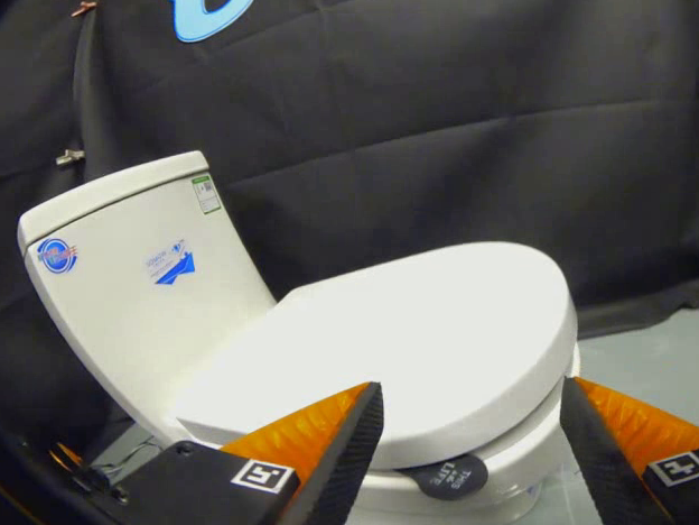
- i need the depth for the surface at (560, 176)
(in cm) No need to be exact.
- 66 centimetres
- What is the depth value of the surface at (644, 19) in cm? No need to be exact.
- 40 centimetres
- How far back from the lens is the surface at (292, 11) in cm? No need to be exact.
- 64 centimetres
